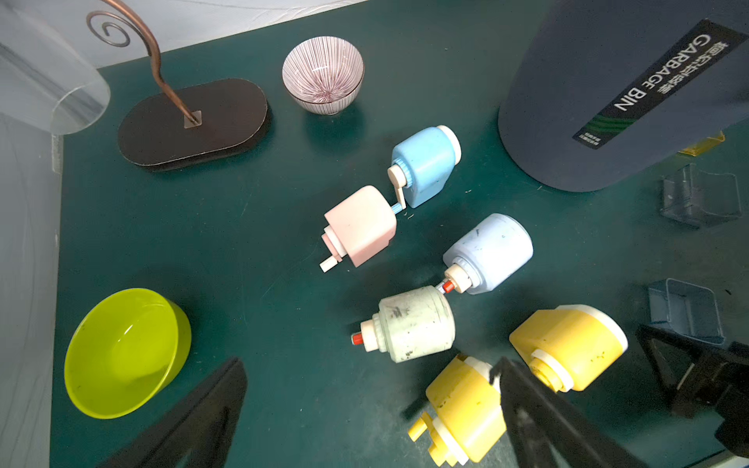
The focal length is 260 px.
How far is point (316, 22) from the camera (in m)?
0.467
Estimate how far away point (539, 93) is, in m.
0.283
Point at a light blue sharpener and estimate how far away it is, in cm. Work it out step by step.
Position in the image: (427, 156)
Endpoints: (393, 184), (458, 143)
Span in pixels = sqrt((458 - 393)**2 + (184 - 143)**2) = 77 px
Real span ~ 8.4 cm
Depth = focal length * real span / span in pixels = 260 * 8.4 / 77 = 28.4 cm
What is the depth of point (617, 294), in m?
0.313
